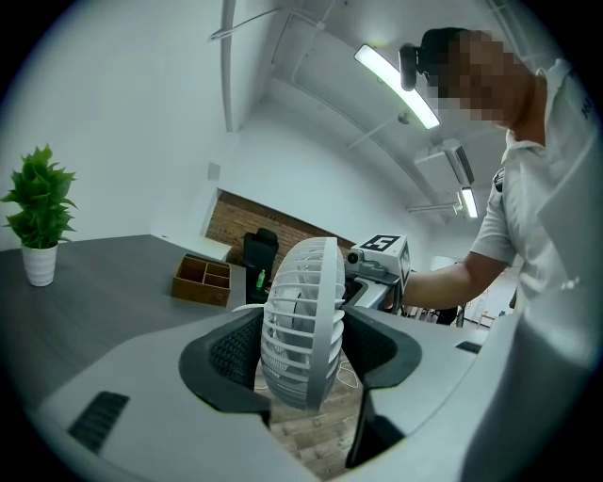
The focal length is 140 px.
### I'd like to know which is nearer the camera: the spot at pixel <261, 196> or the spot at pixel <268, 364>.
spot at pixel <268, 364>

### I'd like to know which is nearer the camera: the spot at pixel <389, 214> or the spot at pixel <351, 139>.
spot at pixel <351, 139>

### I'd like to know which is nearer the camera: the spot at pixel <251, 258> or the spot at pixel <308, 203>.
spot at pixel <251, 258>

